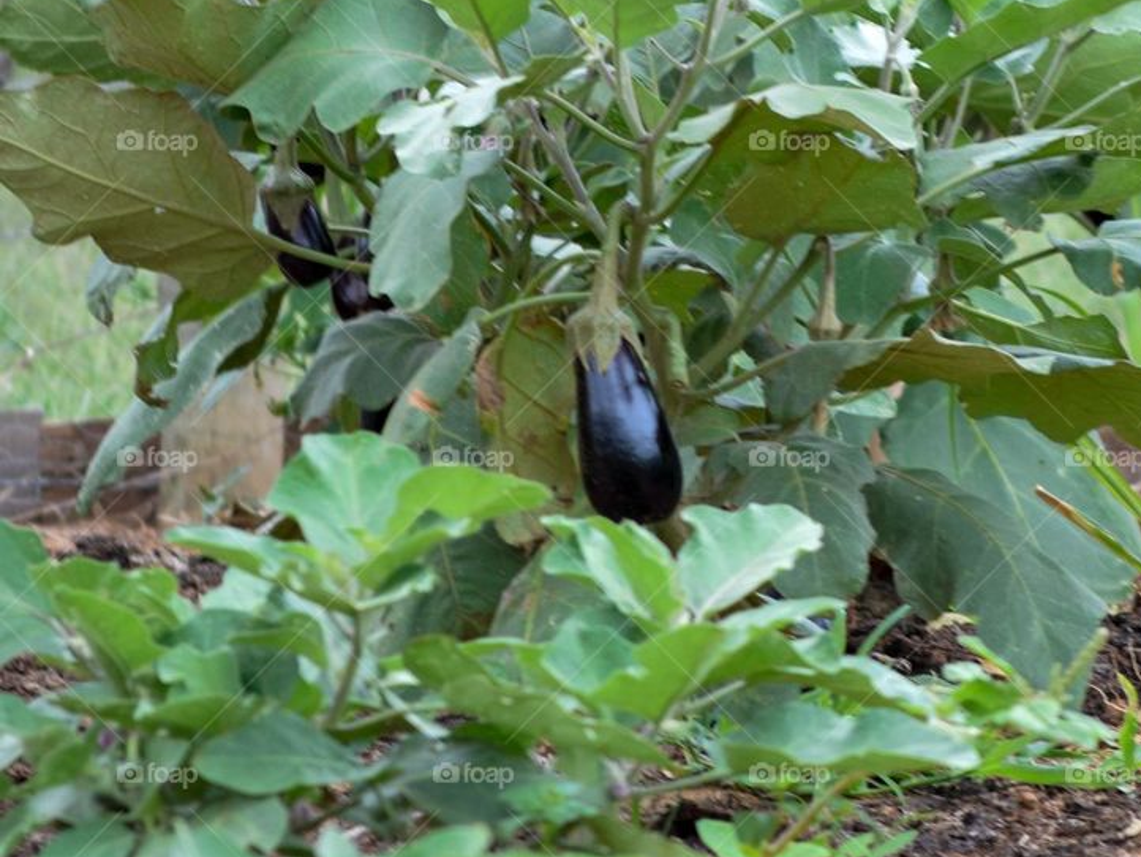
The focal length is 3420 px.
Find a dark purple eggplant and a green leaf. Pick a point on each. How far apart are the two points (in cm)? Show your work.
Dark purple eggplant: pixel (626, 441), depth: about 209.5 cm
Green leaf: pixel (1061, 396), depth: about 225.9 cm
Offset across the image: about 28.6 cm
Depth offset = 225.9 - 209.5 = 16.4 cm
Total distance = sqrt(offset across the image^2 + depth offset^2) = sqrt(28.6^2 + 16.4^2) = 33.0 cm
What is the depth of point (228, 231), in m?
2.373
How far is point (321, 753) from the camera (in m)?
1.786
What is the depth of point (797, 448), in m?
2.278
